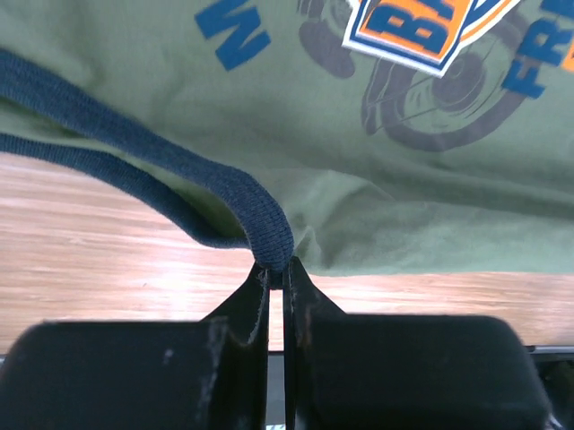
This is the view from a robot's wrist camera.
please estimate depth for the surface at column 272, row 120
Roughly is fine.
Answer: Approximately 18cm
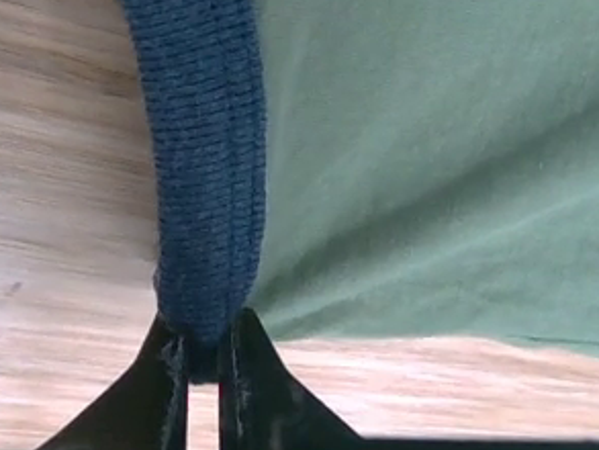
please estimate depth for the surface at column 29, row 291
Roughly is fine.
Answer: Approximately 15cm
